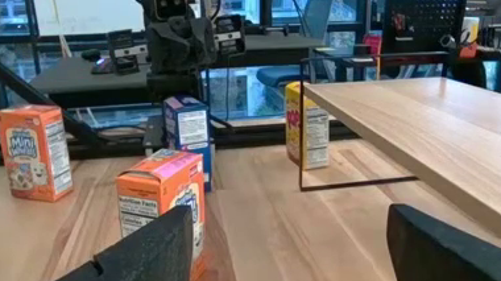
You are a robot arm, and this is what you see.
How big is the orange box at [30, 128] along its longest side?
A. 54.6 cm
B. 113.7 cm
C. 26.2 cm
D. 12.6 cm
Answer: D
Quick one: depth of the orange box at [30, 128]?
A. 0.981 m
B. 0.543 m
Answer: B
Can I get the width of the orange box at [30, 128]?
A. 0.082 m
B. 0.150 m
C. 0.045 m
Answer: A
